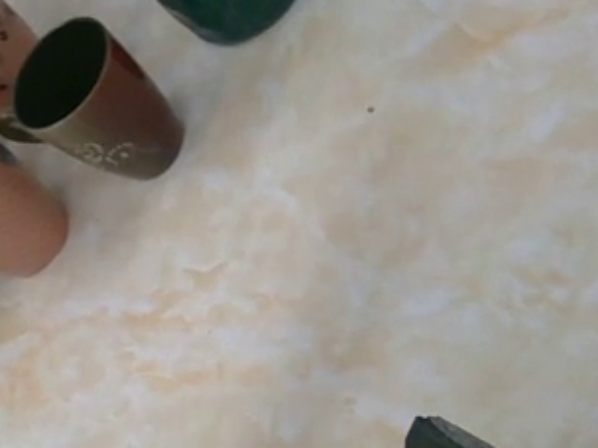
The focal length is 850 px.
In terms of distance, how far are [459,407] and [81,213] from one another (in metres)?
0.269

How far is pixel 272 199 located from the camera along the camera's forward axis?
453 millimetres

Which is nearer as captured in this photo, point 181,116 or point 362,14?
point 362,14

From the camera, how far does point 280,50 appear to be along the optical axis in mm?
494

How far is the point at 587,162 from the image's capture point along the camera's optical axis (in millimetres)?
382

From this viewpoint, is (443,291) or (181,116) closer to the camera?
(443,291)

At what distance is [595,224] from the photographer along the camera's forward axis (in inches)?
14.51

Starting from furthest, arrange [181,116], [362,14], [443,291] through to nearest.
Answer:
[181,116] > [362,14] > [443,291]

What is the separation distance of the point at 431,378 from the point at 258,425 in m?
0.085

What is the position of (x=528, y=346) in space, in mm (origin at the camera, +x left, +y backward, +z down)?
(-92, -359, 51)

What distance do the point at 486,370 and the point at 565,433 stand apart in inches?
1.58

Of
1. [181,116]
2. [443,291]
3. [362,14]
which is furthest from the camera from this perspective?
[181,116]

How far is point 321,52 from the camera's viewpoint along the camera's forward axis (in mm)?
478

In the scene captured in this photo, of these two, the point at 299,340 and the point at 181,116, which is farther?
the point at 181,116

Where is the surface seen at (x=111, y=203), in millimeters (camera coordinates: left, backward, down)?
(114, -510, -13)

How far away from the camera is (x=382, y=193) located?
0.423 metres

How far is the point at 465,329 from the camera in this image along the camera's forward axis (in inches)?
14.75

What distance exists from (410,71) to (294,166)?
73mm

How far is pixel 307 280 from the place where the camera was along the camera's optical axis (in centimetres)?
42.2

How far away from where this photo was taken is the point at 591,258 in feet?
1.191

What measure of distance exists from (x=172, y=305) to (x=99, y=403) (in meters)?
0.068

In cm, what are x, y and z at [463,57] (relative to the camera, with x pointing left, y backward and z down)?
(-7.6, -43.3, -7.8)

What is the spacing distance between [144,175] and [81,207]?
0.055m
